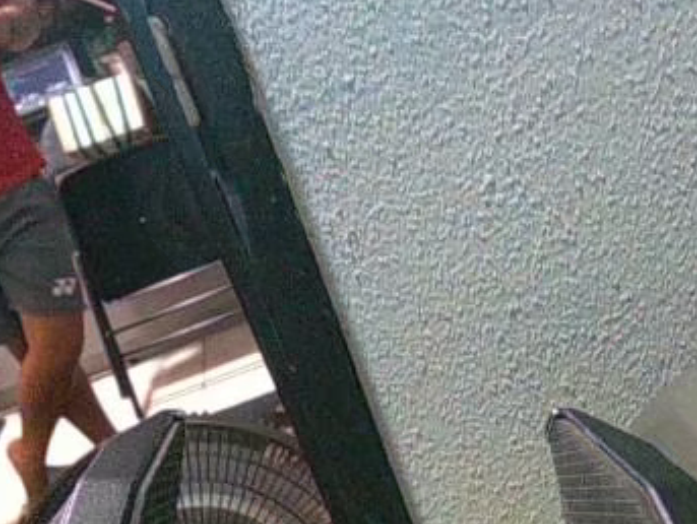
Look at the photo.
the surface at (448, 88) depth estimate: 29.5 cm
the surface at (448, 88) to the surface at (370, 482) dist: 16.2 cm
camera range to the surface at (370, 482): 34.3 cm
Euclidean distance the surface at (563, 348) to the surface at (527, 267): 3.9 cm
